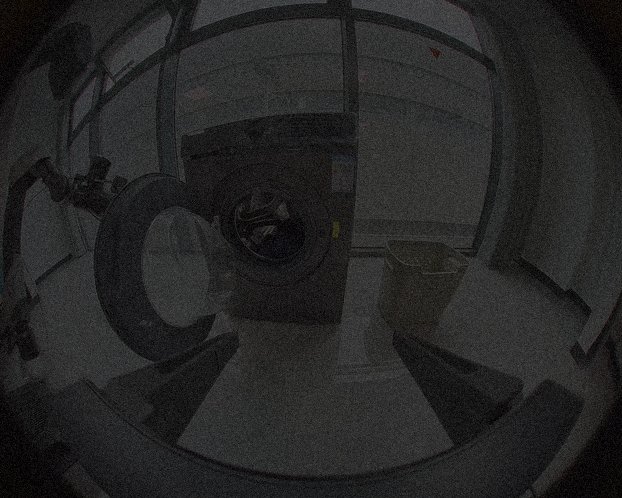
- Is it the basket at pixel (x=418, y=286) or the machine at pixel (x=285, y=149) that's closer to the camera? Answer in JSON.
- {"answer": "machine"}
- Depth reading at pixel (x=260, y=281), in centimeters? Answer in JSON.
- {"answer_cm": 65.9}
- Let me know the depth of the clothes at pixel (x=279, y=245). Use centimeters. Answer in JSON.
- {"answer_cm": 70.9}
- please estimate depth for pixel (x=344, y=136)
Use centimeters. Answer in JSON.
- {"answer_cm": 40.7}
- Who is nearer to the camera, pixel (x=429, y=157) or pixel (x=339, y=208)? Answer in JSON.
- {"answer": "pixel (x=339, y=208)"}
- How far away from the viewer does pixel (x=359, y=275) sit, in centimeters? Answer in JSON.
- {"answer_cm": 112.8}
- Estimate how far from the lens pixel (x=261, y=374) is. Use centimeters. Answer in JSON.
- {"answer_cm": 52.6}
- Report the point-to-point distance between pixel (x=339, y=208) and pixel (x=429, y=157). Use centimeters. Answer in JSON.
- {"answer_cm": 110.0}
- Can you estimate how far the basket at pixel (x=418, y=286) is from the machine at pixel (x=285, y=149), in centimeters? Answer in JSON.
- {"answer_cm": 69.8}
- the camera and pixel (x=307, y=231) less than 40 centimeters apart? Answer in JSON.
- {"answer": false}
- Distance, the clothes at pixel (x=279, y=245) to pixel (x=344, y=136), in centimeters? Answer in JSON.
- {"answer_cm": 48.3}
